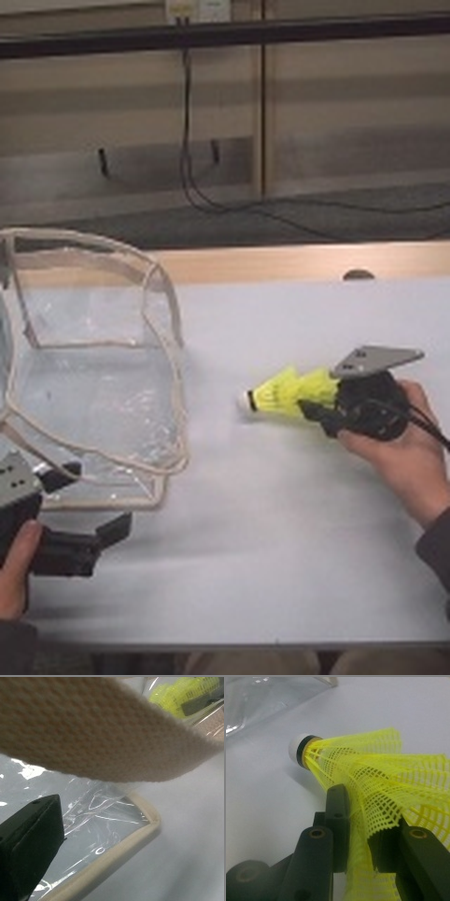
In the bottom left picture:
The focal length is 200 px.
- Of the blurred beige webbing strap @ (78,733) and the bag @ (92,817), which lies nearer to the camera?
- the blurred beige webbing strap
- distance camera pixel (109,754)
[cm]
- 4.8cm
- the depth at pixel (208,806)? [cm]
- 19.5cm
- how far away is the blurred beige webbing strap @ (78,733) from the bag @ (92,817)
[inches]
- 5.2in
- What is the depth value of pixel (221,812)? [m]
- 0.190m
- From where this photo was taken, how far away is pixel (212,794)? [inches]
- 8.2in
